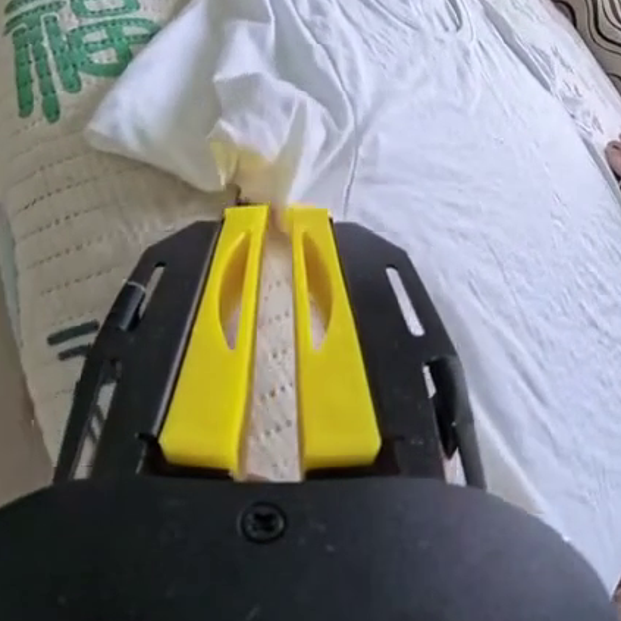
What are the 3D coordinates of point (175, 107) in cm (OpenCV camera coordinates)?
(-6.7, -9.8, 18.0)

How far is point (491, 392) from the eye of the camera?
9.16 inches

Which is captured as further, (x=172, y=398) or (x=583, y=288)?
(x=583, y=288)

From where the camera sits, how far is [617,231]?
18.14 inches

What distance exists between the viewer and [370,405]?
74mm

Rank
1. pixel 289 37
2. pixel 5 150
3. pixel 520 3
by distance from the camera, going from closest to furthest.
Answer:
pixel 5 150 → pixel 289 37 → pixel 520 3

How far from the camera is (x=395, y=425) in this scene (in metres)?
0.07

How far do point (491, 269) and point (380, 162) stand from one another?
0.346 ft

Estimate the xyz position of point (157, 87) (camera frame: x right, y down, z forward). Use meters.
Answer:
(-0.078, -0.110, 0.177)

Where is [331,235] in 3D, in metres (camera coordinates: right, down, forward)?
(0.006, -0.020, 0.109)

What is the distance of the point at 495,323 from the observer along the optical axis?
0.25m

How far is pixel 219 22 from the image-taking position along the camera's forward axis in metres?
0.21

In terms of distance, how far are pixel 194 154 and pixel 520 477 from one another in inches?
10.09

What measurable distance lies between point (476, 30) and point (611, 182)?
1.030 ft

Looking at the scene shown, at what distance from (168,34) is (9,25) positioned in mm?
109

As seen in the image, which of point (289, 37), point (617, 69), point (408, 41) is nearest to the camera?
point (289, 37)

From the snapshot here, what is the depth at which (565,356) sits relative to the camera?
0.29 metres

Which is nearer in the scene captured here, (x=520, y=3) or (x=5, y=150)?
(x=5, y=150)

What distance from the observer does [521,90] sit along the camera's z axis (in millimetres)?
417

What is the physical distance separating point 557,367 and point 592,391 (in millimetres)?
65

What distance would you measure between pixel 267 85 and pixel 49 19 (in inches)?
5.87

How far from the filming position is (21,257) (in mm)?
159

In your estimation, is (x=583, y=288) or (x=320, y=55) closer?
(x=320, y=55)
